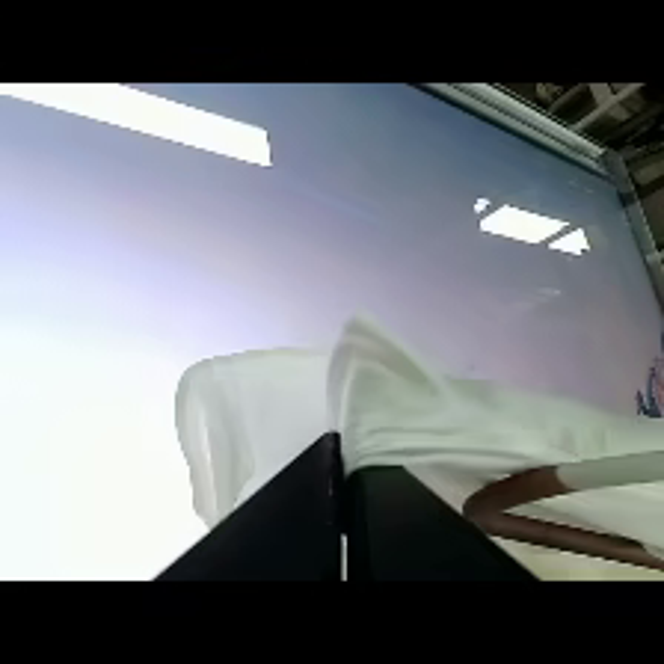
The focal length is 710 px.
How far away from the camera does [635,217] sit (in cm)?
97.8

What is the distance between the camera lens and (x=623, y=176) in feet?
3.267
